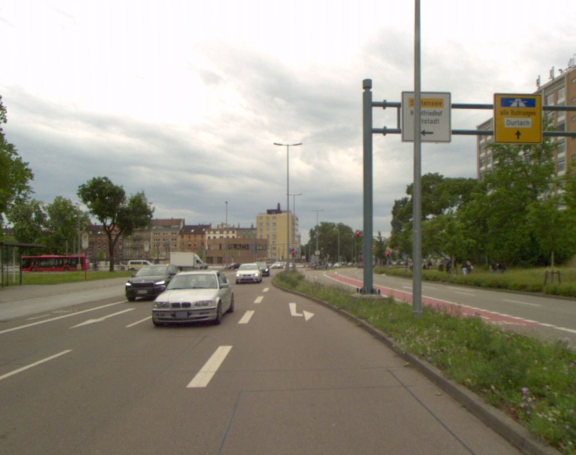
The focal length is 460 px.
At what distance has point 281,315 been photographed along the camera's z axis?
14.1m

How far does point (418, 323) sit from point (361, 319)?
1679 mm

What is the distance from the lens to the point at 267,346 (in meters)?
9.01

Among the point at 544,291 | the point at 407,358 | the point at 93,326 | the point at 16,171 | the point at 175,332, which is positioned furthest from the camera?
the point at 16,171

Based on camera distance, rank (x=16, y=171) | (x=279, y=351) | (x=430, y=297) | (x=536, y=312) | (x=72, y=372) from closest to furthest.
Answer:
(x=72, y=372)
(x=279, y=351)
(x=536, y=312)
(x=430, y=297)
(x=16, y=171)

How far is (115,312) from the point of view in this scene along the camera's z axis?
16.2 m

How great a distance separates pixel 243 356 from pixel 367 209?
8.77 m

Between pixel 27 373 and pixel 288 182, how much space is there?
35638 millimetres

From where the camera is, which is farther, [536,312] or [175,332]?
[536,312]

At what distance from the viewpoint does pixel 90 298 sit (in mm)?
22911

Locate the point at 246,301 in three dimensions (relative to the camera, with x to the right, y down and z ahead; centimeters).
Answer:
(-177, 317, 1895)

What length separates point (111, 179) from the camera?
51.3m

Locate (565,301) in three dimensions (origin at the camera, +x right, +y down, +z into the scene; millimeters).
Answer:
(12248, 3329, 20118)

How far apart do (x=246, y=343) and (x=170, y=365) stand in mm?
2209

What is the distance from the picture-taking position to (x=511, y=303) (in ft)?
60.7

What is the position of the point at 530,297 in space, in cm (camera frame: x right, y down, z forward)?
(1182, 349, 2226)

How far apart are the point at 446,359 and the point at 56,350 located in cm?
776

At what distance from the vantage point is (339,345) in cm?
886

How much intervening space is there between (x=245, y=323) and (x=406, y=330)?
4752mm

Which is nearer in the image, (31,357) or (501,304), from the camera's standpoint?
(31,357)

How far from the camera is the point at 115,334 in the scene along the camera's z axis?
442 inches

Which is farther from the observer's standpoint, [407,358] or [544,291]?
[544,291]

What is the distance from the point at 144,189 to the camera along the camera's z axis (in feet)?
177
